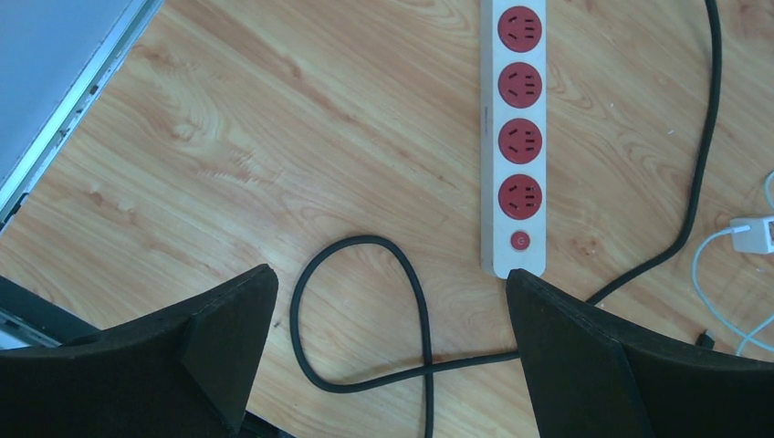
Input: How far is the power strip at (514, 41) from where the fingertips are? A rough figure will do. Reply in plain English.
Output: roughly 25 cm
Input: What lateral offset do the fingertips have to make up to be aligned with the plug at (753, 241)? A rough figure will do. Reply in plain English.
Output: Roughly 33 cm to the right for the plug at (753, 241).
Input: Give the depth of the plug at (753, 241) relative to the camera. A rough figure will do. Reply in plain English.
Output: Somewhere near 35 cm.
